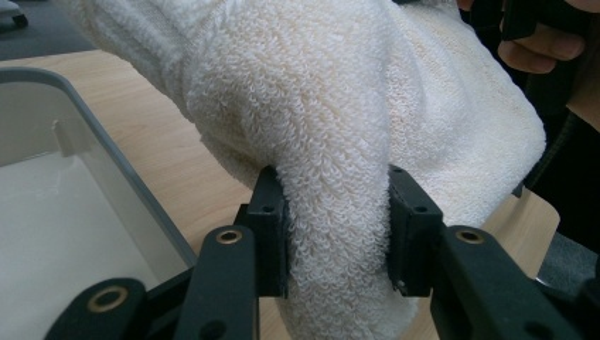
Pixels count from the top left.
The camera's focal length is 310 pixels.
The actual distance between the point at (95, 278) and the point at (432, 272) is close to 0.253 m.
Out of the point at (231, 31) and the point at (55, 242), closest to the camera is the point at (231, 31).
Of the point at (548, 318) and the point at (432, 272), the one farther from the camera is the point at (432, 272).
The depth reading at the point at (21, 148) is 0.279 m.
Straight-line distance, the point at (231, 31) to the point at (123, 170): 0.165 m.
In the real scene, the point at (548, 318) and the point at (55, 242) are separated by 0.307 m, point to point.
